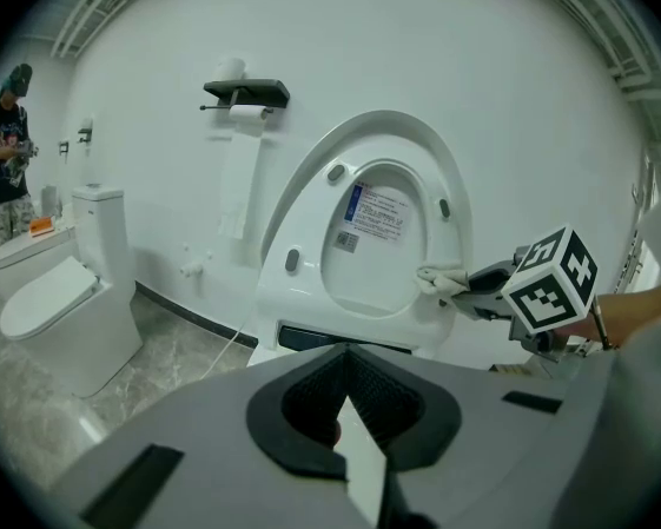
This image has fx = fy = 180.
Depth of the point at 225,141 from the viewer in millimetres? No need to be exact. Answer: 500 millimeters
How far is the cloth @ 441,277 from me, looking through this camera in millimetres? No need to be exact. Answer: 241 millimeters
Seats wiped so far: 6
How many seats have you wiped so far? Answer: 6 seats
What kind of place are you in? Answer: I'm in a white-walled space with toilets and a grey marbled floor.
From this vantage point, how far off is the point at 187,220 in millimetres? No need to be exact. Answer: 631 millimeters
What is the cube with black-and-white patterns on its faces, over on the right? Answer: A fiducial marker cube
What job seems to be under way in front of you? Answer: Wiping down a toilet seat
